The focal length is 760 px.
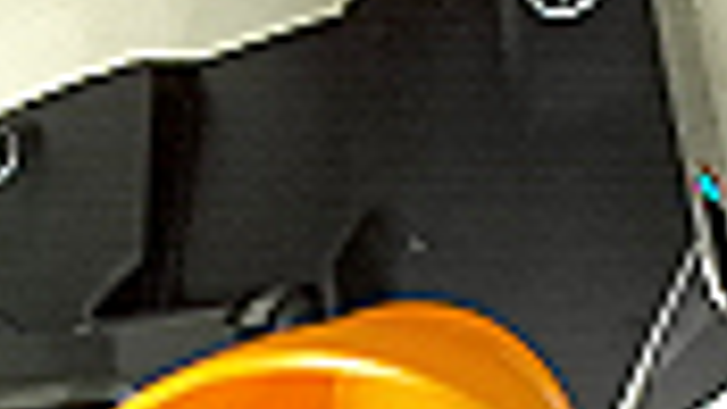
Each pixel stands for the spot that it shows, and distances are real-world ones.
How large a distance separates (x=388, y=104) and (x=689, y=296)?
248 millimetres

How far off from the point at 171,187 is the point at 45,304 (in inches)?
5.53

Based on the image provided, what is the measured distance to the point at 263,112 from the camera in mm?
655

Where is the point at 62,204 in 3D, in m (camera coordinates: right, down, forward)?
(-0.256, 0.000, 0.693)

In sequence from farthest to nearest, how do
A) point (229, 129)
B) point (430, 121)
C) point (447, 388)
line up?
point (229, 129), point (430, 121), point (447, 388)

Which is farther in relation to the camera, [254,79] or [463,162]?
[254,79]

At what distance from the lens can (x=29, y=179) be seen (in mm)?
722

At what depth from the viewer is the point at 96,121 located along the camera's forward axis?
700 millimetres

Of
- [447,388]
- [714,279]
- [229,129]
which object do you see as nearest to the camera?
[447,388]

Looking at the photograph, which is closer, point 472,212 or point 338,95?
point 472,212

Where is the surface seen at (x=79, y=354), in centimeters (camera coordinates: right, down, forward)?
(-13.3, 7.2, 37.9)

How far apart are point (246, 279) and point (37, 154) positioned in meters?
0.26

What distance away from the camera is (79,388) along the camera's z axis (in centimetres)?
37.3

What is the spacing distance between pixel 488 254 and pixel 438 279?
37mm

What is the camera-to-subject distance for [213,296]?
2.026ft

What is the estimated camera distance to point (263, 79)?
26.27 inches

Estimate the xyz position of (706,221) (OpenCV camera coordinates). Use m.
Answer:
(0.209, 0.010, 0.438)

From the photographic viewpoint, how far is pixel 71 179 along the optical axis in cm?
69.7

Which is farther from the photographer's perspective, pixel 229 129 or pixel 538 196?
pixel 229 129

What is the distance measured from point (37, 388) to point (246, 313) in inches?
5.13

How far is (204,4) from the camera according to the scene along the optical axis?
1.05 meters

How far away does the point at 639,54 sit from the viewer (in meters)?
0.47

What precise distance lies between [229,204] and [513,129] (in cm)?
26.0
